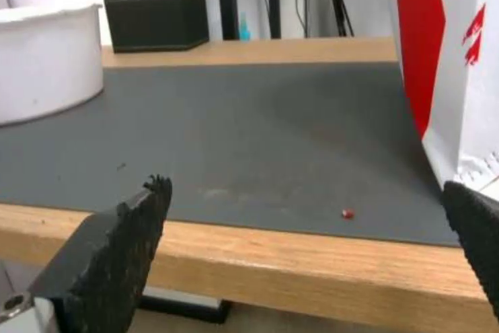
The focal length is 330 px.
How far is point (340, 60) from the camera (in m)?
0.578
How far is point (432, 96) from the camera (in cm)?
23.9
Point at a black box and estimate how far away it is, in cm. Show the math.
Pixel: (154, 21)
Endpoints: (109, 26), (206, 18)
Span in the image = √((206 − 109)² + (26 − 18)²) = 97 px
Actual span ≈ 23.0 cm
Depth = focal length × actual span / span in the image = 330 × 23.0 / 97 = 78.2 cm
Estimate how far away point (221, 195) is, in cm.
27.1
